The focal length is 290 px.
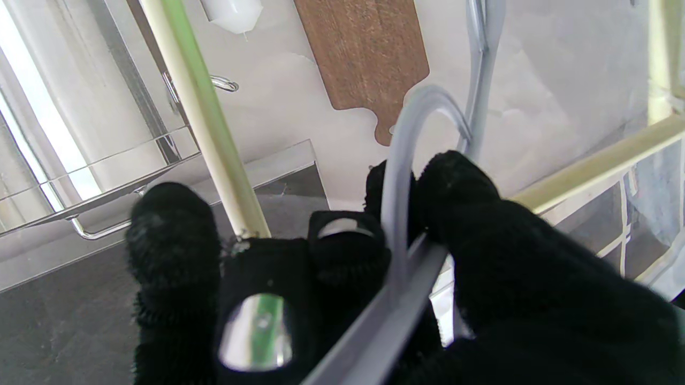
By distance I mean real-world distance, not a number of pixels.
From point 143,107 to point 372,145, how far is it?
0.28 metres

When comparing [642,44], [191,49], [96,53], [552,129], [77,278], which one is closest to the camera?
[191,49]

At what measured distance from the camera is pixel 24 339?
0.34 metres

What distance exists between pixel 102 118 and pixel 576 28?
2.385ft

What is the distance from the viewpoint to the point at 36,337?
1.111ft

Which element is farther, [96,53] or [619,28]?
[619,28]

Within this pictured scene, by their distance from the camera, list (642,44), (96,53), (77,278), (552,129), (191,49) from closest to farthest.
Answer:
1. (191,49)
2. (96,53)
3. (77,278)
4. (552,129)
5. (642,44)

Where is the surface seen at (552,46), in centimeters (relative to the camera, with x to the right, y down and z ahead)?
(36.3, -25.1, 48.2)

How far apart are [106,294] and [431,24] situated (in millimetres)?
548

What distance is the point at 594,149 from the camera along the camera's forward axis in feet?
1.86

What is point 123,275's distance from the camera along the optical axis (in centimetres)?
34.8

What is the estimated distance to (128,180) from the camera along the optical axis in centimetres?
33.4

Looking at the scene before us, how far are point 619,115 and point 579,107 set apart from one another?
15.1 centimetres

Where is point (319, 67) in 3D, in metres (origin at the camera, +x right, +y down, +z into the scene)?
(-0.019, -0.163, 0.366)

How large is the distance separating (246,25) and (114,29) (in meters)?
0.14

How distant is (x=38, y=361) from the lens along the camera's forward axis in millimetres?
342

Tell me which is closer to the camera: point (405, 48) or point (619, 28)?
point (405, 48)

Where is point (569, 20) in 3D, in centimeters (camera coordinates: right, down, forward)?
(40.0, -30.0, 48.9)

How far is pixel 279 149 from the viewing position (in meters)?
0.37

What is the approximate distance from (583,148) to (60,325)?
0.86 metres

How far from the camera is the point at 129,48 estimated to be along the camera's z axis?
1.034 feet

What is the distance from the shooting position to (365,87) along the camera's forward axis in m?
0.39

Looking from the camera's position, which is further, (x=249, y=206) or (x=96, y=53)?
(x=96, y=53)
